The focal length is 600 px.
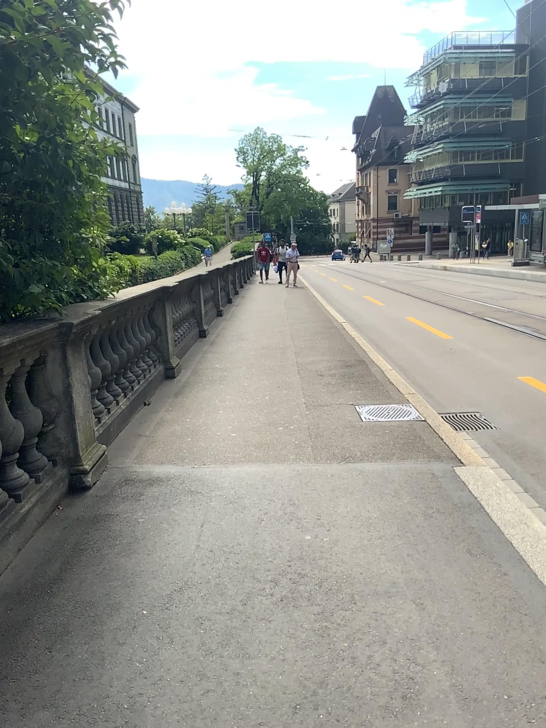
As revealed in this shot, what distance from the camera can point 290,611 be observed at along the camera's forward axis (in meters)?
2.45

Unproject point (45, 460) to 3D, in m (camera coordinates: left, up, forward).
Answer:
(1.28, -0.59, 3.43)

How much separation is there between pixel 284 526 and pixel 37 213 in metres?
2.24

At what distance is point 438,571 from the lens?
2754 mm

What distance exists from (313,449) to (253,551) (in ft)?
5.12

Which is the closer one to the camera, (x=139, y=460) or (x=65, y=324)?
(x=65, y=324)

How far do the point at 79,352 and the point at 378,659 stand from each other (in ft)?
7.97

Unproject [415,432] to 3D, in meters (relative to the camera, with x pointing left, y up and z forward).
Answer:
(-1.14, -0.60, 4.80)

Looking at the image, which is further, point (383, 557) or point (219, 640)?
point (383, 557)

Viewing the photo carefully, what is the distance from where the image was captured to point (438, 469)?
3.96 m

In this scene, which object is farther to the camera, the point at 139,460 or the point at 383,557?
the point at 139,460

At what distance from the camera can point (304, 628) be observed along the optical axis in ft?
7.68

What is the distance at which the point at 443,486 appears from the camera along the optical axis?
12.2ft

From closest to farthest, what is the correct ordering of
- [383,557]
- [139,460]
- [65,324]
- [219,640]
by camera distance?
[219,640] < [383,557] < [65,324] < [139,460]

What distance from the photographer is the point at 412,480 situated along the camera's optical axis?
12.5 ft

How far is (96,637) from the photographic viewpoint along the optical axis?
2305 mm

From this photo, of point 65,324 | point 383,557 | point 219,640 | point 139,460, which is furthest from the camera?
point 139,460

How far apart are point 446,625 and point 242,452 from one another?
221 cm

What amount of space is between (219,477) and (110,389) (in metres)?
1.36

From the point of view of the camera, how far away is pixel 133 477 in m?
3.91

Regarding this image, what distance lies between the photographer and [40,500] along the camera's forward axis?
3.26m

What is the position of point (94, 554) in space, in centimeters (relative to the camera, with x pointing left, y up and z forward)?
(86, -96, 292)

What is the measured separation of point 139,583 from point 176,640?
462mm
